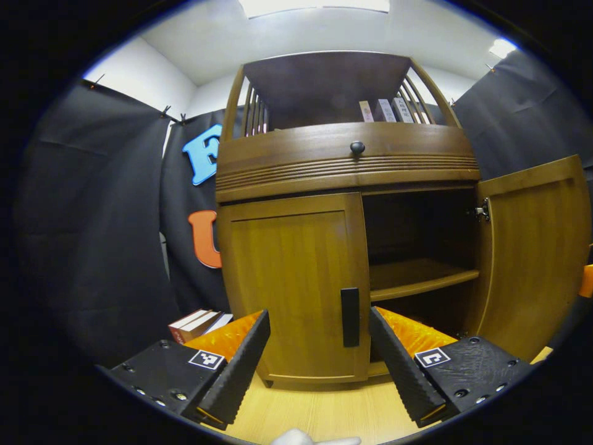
please estimate depth for the point at column 456, row 145
Use centimetres. 27.6
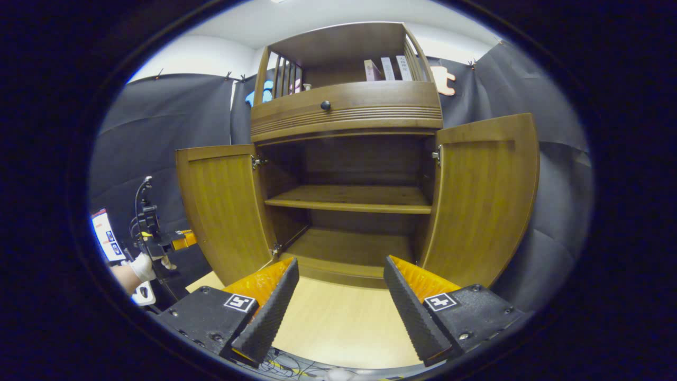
please estimate depth for the point at column 375, row 101
Use centimetres. 34.3
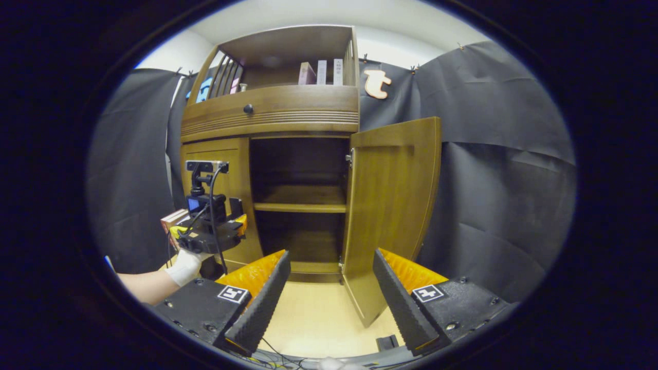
please estimate depth for the point at column 368, row 247
Use centimetres. 30.3
